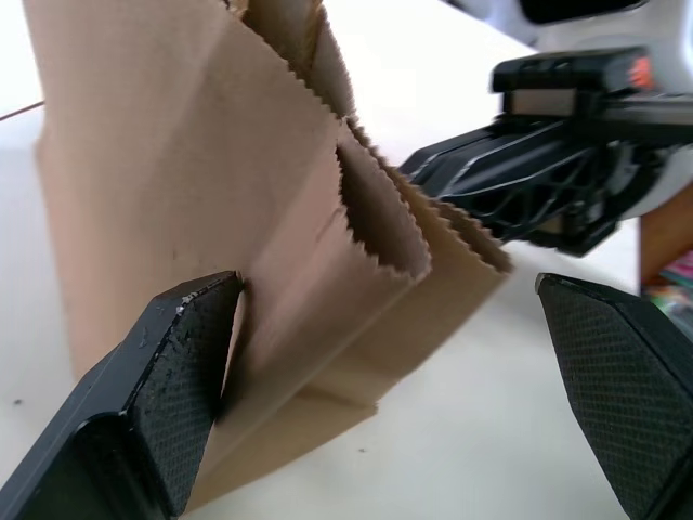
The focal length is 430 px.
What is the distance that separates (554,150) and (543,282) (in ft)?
0.135

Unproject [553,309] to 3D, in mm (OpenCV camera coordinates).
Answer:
(45, 10, 92)

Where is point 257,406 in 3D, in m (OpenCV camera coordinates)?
(-0.017, 0.028, 0.083)

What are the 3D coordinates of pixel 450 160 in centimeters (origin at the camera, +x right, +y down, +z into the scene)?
(2.4, -2.3, 10.0)

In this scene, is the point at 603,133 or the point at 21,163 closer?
the point at 603,133

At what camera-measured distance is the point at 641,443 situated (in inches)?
2.53

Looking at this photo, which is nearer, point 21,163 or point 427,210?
point 427,210

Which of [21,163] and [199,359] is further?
[21,163]

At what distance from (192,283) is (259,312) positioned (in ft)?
0.050

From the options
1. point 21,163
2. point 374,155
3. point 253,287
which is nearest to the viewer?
point 374,155

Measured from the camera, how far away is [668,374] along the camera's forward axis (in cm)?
5.9

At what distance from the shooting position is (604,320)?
0.240ft

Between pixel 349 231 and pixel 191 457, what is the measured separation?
45 millimetres

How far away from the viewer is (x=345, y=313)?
0.220 feet

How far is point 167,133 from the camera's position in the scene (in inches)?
3.80

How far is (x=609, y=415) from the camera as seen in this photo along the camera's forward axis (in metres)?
0.072

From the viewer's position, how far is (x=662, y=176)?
138mm

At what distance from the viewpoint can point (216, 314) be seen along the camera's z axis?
80 mm

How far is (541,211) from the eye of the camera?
11.2 centimetres

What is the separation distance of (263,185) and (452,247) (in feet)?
0.132

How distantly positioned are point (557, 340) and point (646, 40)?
105 mm

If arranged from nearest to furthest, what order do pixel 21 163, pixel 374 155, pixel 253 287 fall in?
pixel 374 155, pixel 253 287, pixel 21 163

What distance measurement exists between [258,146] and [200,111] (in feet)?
0.054
